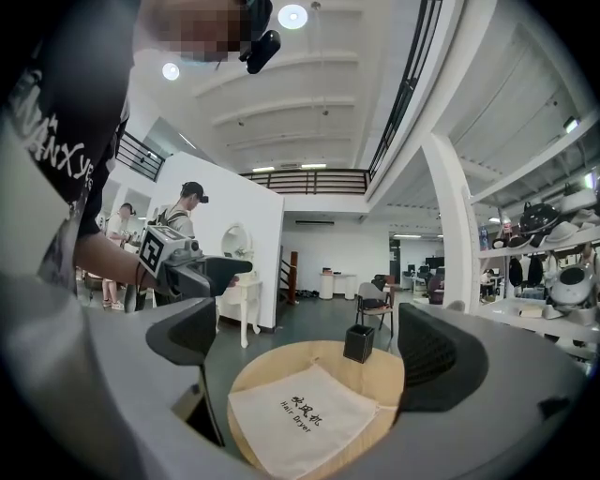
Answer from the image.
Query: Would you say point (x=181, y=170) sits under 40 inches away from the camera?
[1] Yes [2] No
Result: 2
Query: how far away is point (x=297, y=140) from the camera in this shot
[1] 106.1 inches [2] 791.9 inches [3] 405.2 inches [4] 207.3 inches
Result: 4
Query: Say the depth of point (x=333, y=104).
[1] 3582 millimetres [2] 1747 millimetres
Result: 1
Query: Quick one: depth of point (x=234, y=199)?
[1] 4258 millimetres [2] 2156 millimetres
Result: 2
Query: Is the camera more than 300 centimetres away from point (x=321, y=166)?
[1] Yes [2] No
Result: 1
